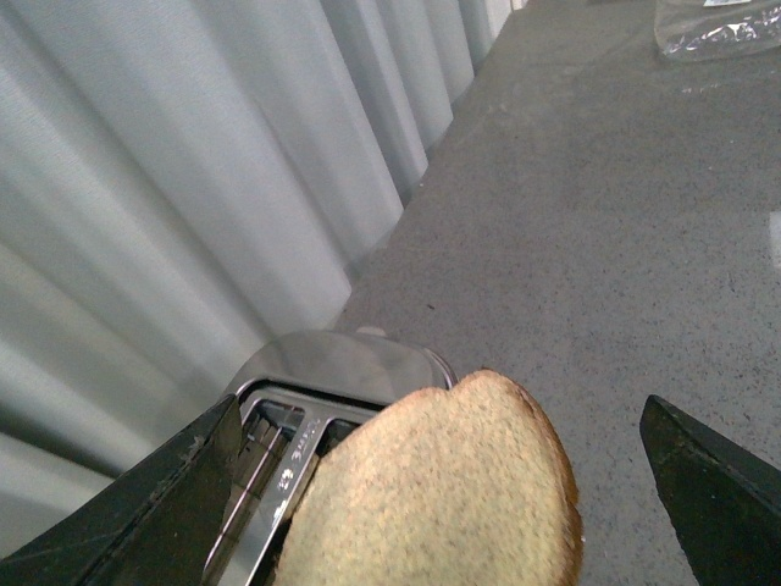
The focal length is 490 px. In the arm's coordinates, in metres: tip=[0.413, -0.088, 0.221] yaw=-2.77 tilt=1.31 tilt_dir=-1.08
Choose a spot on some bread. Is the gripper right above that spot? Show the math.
Bread: pixel (433, 493)
Going straight down, the gripper lands at: (508, 522)
Offset right in the image ≈ -0.025 m
Offset up in the image ≈ 0.015 m
Image right, in the arm's axes = (cos(yaw), sin(yaw)) = (cos(-2.77), sin(-2.77)) = (-0.932, -0.363)
Image up, in the arm's axes = (-sin(yaw), cos(yaw)) = (0.363, -0.932)
Move = offset right · image right + offset up · image up = -0.025 · (-0.932, -0.363) + 0.015 · (0.363, -0.932) = (0.029, -0.005) m
Goal = tip + move = (0.413, -0.088) + (0.029, -0.005) = (0.442, -0.093) m
Distance to move = √(0.029² + (-0.005)²) = 0.029 m
Lined up (within 0.02 m)? 0.029 ≥ 0.02, so no
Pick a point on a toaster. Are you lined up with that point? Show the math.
Toaster: pixel (323, 410)
Going straight down, the gripper lands at: (508, 522)
Offset right in the image ≈ -0.102 m
Offset up in the image ≈ 0.089 m
Image right, in the arm's axes = (cos(yaw), sin(yaw)) = (cos(-2.77), sin(-2.77)) = (-0.932, -0.363)
Image up, in the arm's axes = (-sin(yaw), cos(yaw)) = (0.363, -0.932)
Move = offset right · image right + offset up · image up = -0.102 · (-0.932, -0.363) + 0.089 · (0.363, -0.932) = (0.127, -0.046) m
Goal = tip + move = (0.413, -0.088) + (0.127, -0.046) = (0.540, -0.134) m
Distance to move = √(0.127² + (-0.046)²) = 0.135 m
Lined up (within 0.02 m)? 0.135 ≥ 0.02, so no
